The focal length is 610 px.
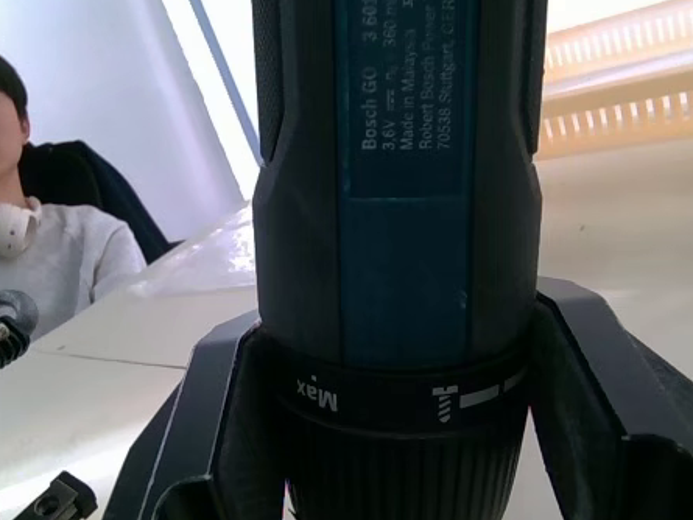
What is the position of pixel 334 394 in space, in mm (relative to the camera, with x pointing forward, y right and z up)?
(74, -2, -17)

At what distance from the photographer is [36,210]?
0.968m

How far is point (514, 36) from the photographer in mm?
64

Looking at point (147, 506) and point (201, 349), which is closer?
point (147, 506)

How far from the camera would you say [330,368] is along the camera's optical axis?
73mm

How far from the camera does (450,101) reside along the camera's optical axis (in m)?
0.064

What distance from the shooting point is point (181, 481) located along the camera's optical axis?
0.196ft

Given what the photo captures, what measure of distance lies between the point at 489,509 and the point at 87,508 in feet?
0.392

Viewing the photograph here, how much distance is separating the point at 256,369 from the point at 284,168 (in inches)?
1.08

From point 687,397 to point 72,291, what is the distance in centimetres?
98.5

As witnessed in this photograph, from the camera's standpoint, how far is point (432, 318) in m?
0.070

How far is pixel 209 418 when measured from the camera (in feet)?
0.217

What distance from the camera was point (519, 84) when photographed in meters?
0.066

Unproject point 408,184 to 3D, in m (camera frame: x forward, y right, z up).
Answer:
(0.066, 0.007, 0.008)

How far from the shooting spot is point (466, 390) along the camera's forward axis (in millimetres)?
73

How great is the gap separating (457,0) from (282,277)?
0.036 m

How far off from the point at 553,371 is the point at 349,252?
0.028m

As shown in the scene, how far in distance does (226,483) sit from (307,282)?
24 mm

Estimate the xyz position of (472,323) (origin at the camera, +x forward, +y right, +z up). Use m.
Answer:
(0.071, 0.015, -0.007)
